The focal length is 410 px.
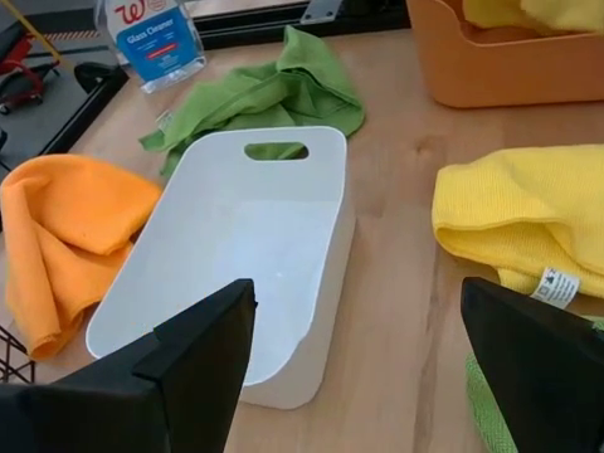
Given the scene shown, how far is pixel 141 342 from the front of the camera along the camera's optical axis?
72mm

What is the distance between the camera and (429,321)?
281 millimetres

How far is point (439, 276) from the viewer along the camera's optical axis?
0.300 metres

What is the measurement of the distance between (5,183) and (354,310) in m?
0.352

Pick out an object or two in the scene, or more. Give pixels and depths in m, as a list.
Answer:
- yellow towel (554, 227): 0.261 m
- green towel (264, 93): 0.418 m
- orange towel (62, 239): 0.398 m
- white tray (242, 257): 0.359 m

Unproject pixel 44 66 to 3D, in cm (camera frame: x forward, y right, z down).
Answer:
(332.4, -205.4, -128.2)

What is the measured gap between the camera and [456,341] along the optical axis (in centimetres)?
26.8

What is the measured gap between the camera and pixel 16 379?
0.349 m

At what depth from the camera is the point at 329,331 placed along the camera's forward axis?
0.282m

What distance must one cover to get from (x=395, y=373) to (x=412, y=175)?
0.595ft

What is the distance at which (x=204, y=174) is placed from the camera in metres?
0.359

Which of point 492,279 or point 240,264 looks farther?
point 240,264

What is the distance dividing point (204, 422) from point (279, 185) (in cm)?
30.0

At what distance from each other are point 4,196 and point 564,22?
53.8cm

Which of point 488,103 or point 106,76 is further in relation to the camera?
point 106,76

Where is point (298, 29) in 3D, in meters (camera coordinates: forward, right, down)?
(0.569, -0.004, -0.274)

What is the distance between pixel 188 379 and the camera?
0.223 feet

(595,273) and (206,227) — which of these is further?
(206,227)
